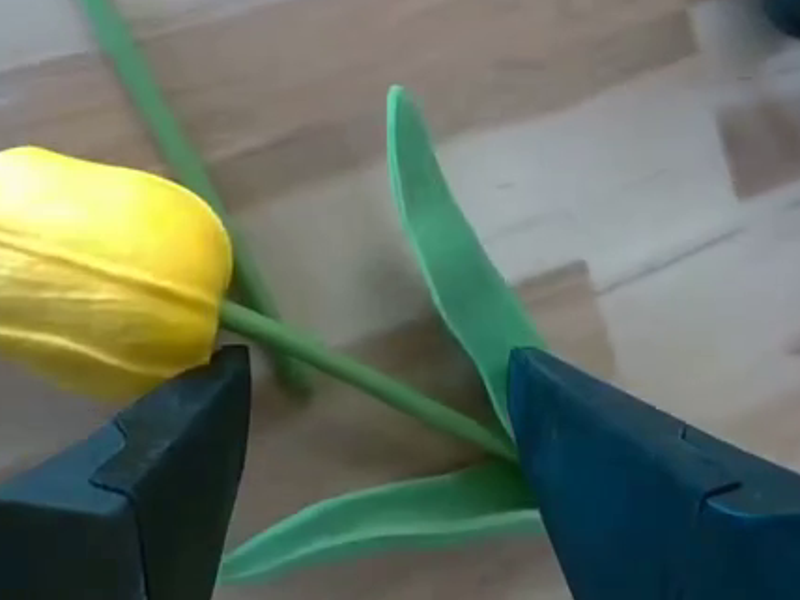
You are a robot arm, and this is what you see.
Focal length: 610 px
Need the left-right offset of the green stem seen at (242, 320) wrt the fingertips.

Compared with the fingertips, the green stem seen at (242, 320) sits off to the side by 2.5 cm to the left.

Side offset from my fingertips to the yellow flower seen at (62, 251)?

The lateral shift required before the jaws line up with the yellow flower seen at (62, 251) is 4.8 cm to the left.

